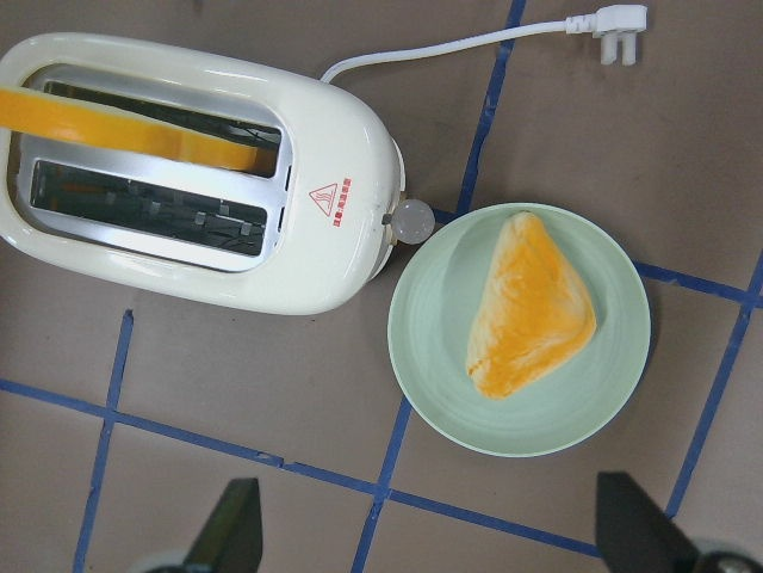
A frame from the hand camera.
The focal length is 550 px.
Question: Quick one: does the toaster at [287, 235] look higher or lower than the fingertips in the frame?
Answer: higher

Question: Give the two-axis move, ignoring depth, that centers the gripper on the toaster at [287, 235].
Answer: 0.062 m left, 0.069 m up

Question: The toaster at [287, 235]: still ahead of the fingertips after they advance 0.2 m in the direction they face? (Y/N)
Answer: N

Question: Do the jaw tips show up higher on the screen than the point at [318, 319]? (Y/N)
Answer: N

